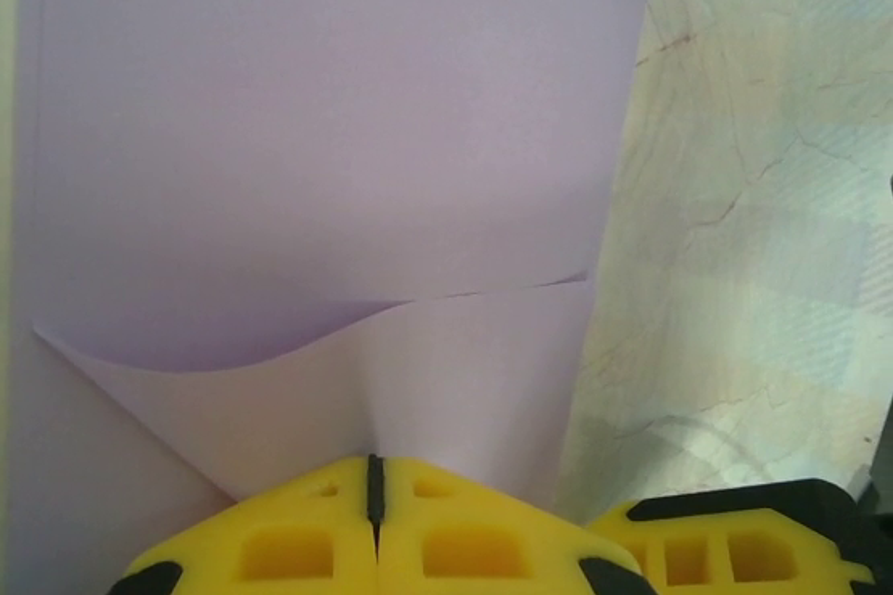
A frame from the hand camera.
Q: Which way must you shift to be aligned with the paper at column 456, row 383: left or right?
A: The paper at column 456, row 383? right.
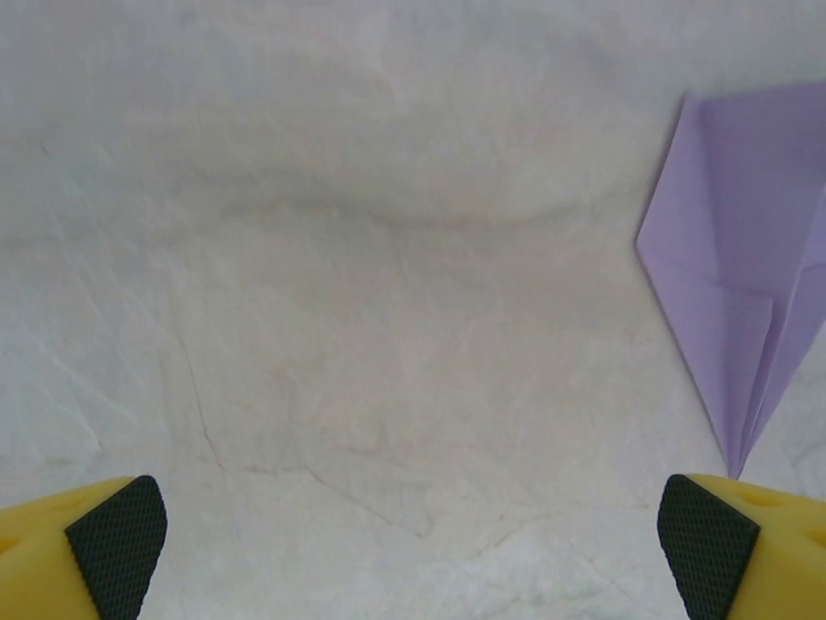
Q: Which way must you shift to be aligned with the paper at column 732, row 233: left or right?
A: The paper at column 732, row 233? right.
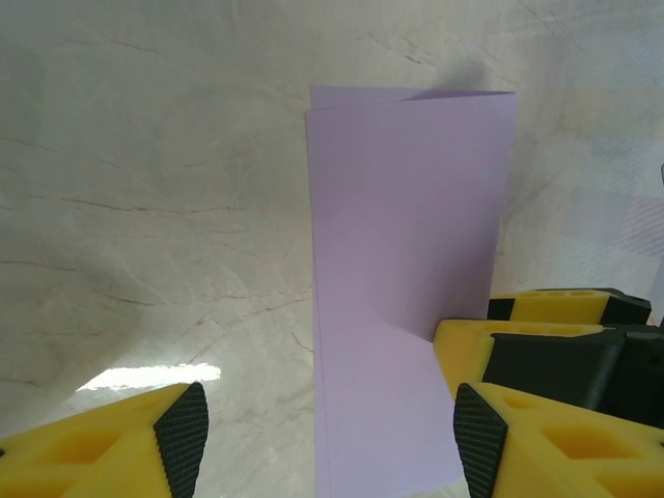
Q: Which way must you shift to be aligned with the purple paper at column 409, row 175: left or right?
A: The purple paper at column 409, row 175? right.
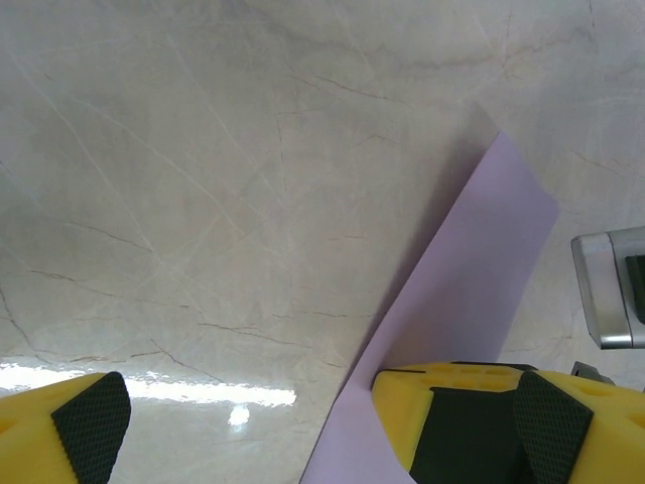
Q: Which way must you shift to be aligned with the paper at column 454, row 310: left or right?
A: The paper at column 454, row 310? right.
